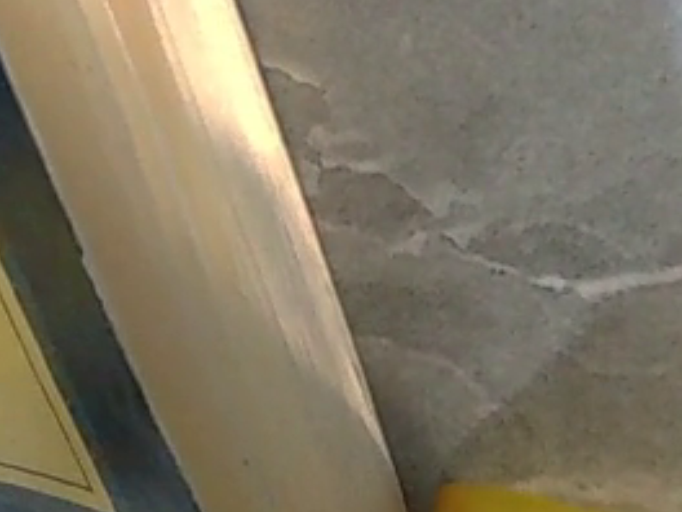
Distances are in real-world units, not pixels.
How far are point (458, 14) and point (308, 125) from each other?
1.6 cm

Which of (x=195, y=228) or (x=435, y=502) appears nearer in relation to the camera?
(x=195, y=228)

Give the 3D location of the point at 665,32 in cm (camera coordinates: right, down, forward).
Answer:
(2.2, -1.5, 7.2)

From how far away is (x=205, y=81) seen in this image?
0.075 m

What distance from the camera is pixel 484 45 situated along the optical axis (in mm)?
76

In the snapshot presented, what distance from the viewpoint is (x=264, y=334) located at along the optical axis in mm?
78

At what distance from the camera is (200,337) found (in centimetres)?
7.4

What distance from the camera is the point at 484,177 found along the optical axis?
0.081 metres

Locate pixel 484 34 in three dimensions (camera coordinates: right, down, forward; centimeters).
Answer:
(1.0, -1.6, 7.6)

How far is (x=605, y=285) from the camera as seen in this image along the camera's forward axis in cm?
8.2

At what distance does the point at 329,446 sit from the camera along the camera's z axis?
8.5 centimetres

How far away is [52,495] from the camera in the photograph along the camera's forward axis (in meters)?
0.090

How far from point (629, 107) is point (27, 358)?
1.99 inches

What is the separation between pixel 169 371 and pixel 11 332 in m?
0.016

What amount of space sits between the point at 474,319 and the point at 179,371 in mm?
26

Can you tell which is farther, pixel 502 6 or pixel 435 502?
pixel 435 502

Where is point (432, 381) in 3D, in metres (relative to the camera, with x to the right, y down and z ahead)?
(0.008, 0.011, 0.091)

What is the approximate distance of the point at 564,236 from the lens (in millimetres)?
81
